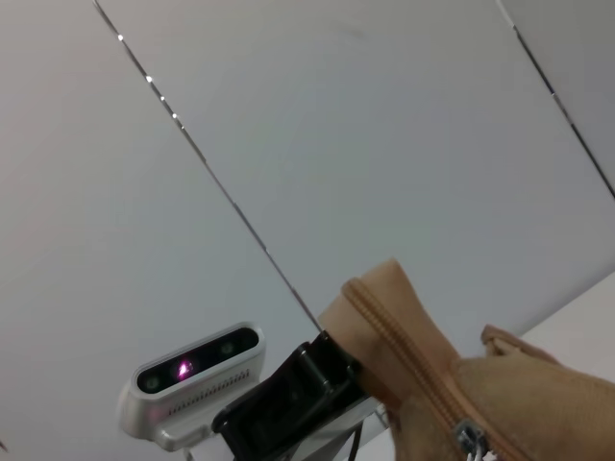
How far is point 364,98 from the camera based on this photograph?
2.396ft

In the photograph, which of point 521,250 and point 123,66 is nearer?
point 123,66

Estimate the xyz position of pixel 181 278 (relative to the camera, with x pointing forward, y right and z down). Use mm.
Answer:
(723, -165, 57)

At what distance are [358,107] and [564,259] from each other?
1.147 feet

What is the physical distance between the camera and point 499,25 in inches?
29.29

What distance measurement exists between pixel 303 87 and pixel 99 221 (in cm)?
29.5

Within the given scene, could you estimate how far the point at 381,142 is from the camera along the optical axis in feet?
2.429

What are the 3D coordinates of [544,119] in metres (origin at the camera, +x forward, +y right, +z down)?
(0.768, 0.301, -0.147)

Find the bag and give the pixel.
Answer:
(383, 327)

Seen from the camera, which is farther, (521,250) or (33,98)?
(521,250)

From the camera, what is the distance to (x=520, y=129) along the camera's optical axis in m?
0.765

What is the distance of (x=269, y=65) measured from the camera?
2.325 feet

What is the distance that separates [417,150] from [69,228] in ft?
1.438

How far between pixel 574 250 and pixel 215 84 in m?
0.520

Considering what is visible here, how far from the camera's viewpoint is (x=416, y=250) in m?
0.764

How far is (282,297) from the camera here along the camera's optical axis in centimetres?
74.5

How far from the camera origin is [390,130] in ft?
2.429
